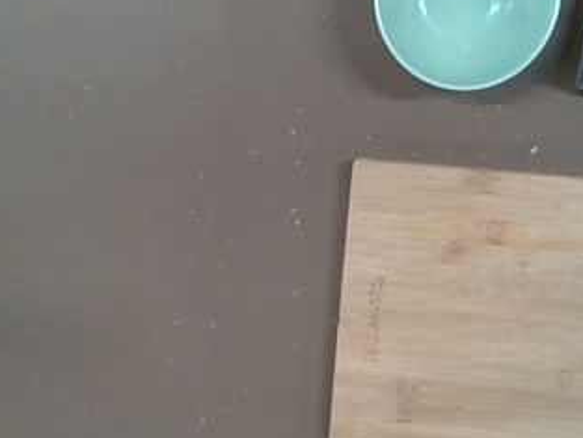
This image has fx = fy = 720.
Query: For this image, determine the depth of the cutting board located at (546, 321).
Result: 53.3 centimeters.
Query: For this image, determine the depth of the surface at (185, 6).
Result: 53.0 centimeters.
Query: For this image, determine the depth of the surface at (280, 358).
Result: 57.4 centimeters.
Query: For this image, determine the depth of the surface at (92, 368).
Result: 59.1 centimeters.
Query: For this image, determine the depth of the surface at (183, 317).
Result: 57.5 centimeters.
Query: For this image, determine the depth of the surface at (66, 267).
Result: 57.6 centimeters.
